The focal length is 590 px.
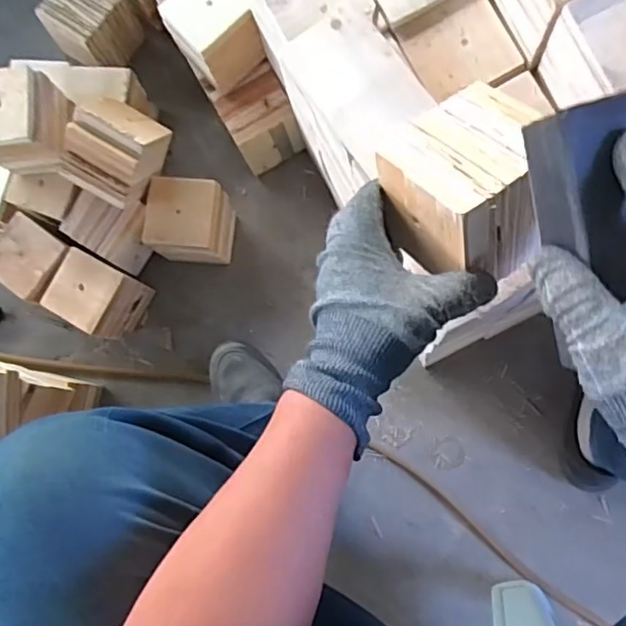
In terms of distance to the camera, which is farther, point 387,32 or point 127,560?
point 387,32

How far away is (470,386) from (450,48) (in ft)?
1.38

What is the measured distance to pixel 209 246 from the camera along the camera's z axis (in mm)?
822

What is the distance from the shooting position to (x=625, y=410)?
28.2cm

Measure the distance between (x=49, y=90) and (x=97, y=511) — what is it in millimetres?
660

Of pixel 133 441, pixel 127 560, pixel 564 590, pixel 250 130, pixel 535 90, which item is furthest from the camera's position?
pixel 250 130

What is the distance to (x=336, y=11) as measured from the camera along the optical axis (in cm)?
58.5

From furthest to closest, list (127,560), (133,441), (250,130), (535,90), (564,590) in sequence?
(250,130)
(564,590)
(535,90)
(133,441)
(127,560)

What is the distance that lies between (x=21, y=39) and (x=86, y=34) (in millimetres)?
235

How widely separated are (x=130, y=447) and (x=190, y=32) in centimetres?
59.4

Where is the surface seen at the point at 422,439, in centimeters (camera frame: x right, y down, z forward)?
(15.2, 17.7, 79.6)

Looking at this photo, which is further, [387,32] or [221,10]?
[221,10]

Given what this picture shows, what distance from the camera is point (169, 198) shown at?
832mm

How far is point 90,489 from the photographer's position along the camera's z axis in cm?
34.0

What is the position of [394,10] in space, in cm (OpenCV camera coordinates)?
(8.0, -28.0, 59.1)

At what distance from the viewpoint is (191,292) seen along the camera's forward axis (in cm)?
90.3

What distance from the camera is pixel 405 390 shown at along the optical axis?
806 millimetres

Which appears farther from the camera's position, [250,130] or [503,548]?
[250,130]

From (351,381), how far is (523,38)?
15.04 inches

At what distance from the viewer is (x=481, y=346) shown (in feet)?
2.62

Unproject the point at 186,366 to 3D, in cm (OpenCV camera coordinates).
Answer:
(-18.2, 8.3, 87.5)

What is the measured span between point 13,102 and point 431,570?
2.632ft

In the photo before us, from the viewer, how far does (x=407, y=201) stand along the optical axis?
0.41 metres
